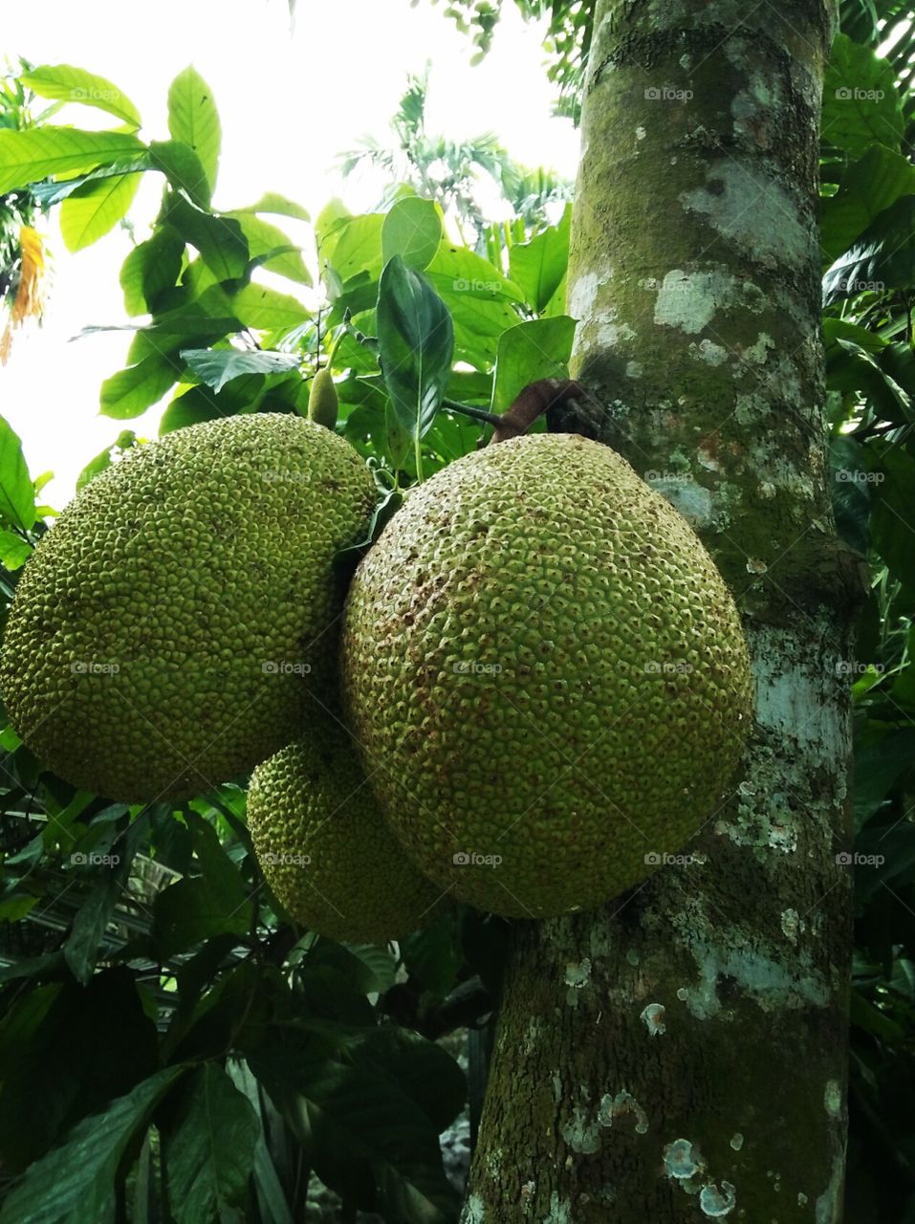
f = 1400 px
Work out how far the jackfruit seen at (543, 677) is from the camera's viewpoint. Measure in m. No need to be exact. Tell me briefly.
Answer: Estimated at 0.84 meters.
What's the length of the vector from the large green leaf seen at (412, 346) to the jackfruit seen at (543, 677) in m? No need to be exact. Tell me briefly.
Answer: Approximately 0.37 meters.
the depth at the large green leaf seen at (412, 346) in m? No need to be exact. Tell me briefly.
Answer: Estimated at 1.10 meters.
